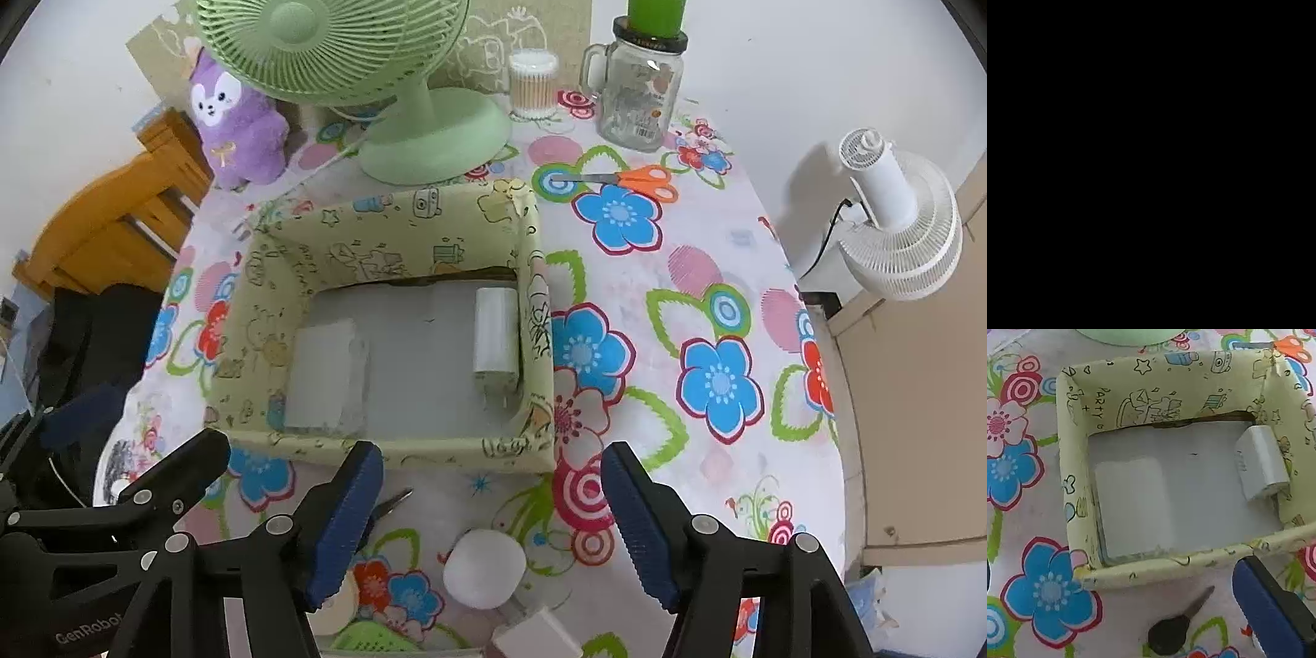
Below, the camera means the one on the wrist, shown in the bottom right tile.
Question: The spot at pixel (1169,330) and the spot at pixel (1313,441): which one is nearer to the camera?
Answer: the spot at pixel (1313,441)

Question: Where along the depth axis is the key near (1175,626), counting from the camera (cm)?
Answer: around 24.7 cm

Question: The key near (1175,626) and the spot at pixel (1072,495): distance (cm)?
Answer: around 14.6 cm

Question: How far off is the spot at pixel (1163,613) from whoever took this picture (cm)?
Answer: around 25.3 cm

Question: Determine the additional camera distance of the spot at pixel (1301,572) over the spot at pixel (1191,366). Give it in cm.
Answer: around 4.6 cm

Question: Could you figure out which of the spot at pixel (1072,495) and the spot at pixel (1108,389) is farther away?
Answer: the spot at pixel (1108,389)

